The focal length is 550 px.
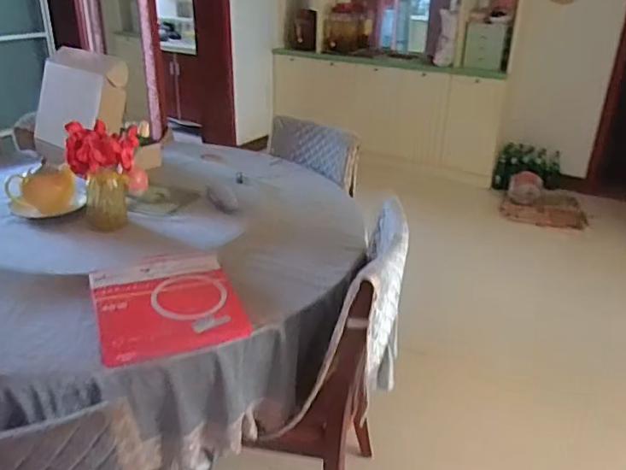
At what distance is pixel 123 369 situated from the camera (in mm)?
1022

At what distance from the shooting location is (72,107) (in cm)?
203.5

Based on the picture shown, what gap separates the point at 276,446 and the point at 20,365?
592mm

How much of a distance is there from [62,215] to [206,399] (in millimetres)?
771

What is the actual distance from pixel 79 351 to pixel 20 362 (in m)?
0.107

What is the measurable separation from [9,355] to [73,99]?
4.169 feet

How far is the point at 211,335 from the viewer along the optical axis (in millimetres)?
1120

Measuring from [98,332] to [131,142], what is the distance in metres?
0.597

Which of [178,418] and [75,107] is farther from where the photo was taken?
[75,107]

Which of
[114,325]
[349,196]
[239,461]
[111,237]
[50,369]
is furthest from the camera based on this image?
[349,196]

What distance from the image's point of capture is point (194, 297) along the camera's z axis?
1207mm

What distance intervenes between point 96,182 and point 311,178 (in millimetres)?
859

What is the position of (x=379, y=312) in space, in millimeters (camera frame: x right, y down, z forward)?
(139, 161, 1152)

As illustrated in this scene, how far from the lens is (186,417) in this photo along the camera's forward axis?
3.728 feet

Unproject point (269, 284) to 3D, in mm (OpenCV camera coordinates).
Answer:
(-102, 115, 1297)

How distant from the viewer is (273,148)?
2342mm

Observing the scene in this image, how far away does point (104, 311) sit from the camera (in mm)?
1153

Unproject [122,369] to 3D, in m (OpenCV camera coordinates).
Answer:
(-0.352, 0.248, 1.021)

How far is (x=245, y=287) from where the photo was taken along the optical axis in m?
1.256

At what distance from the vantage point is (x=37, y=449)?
70.2 centimetres

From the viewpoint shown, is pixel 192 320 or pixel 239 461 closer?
pixel 192 320

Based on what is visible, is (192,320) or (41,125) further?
(41,125)

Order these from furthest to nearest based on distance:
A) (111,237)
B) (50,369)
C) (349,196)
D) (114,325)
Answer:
(349,196), (111,237), (114,325), (50,369)
